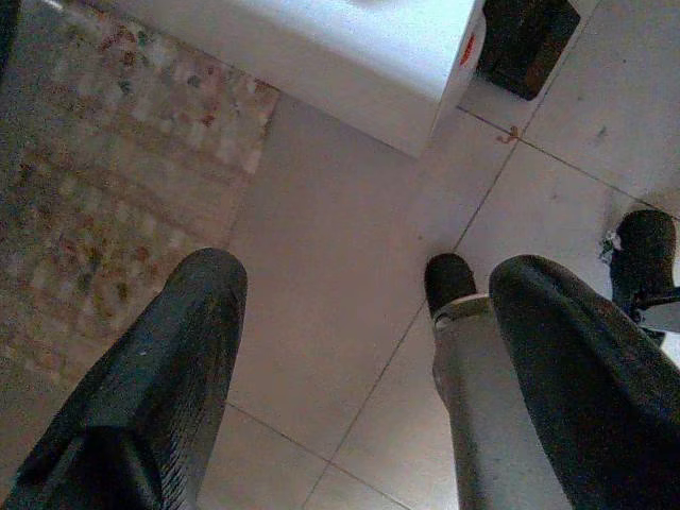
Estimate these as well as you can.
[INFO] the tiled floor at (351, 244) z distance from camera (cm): 62.8
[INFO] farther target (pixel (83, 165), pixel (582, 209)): pixel (83, 165)
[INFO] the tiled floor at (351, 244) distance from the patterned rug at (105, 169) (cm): 40.9
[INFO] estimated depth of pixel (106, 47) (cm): 63.8
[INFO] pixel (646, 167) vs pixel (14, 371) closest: pixel (646, 167)
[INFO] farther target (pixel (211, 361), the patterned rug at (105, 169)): patterned rug at (105, 169)
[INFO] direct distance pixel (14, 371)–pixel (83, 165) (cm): 39.6
